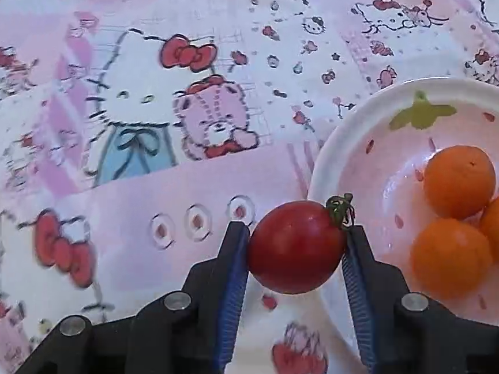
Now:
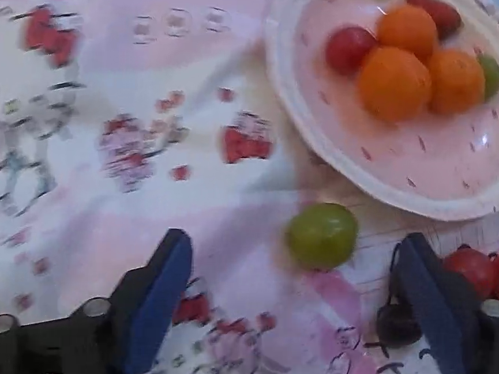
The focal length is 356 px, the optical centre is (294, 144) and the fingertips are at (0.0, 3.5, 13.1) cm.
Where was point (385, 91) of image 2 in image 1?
[440, 276]
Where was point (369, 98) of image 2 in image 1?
[424, 285]
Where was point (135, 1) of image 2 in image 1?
[144, 196]
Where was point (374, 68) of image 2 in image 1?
[427, 251]
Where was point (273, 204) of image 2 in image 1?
out of view
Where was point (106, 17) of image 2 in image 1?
[116, 221]
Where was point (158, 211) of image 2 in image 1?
out of view
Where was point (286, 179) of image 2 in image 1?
out of view
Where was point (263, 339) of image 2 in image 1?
out of view
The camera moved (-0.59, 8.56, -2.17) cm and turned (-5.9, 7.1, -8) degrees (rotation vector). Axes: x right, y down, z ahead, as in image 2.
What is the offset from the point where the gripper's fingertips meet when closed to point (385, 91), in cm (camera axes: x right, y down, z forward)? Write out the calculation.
Match in image 1: (440, 276)
Lens distortion: too large to triangulate
Estimated depth ≈ 18.5 cm
Right of the camera ≈ 4.9 cm
Down from the camera ≈ -2.8 cm
From the fingertips = (right, down, depth) − fingertips = (4.9, -2.8, 18.5) − (0.0, 3.5, 13.1) = (4.9, -6.3, 5.4) cm
Would closing now pinch that exact spot? no
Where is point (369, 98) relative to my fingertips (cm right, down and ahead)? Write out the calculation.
Match in image 1: (424, 285)
Lens distortion: too large to triangulate
Estimated depth ≈ 19.1 cm
Right of the camera = (x − centre x) × depth ÷ focal length = (369 − 294) × 19.1 ÷ 356 = 4.0 cm
Down from the camera = (y − centre y) × depth ÷ focal length = (98 − 144) × 19.1 ÷ 356 = -2.5 cm
From the fingertips = (right, down, depth) − fingertips = (4.0, -2.5, 19.1) − (0.0, 3.5, 13.1) = (4.0, -6.0, 6.0) cm
Would closing now pinch that exact spot? no
